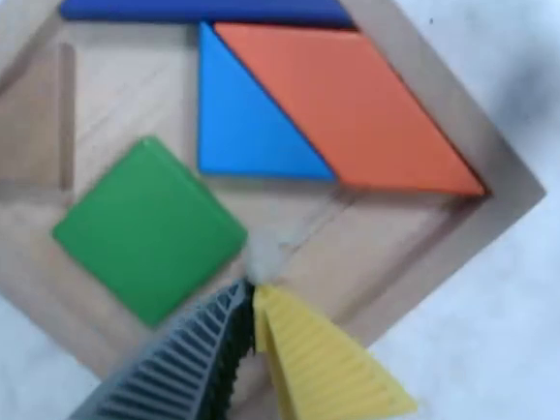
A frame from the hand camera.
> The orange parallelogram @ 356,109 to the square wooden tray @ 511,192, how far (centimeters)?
4.5 cm
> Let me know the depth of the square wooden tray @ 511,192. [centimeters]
11.0 cm
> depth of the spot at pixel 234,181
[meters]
0.116 m
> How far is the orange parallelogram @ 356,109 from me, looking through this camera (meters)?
0.105 m
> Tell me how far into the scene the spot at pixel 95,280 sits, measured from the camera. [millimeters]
122 mm
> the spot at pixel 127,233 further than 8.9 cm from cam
Yep
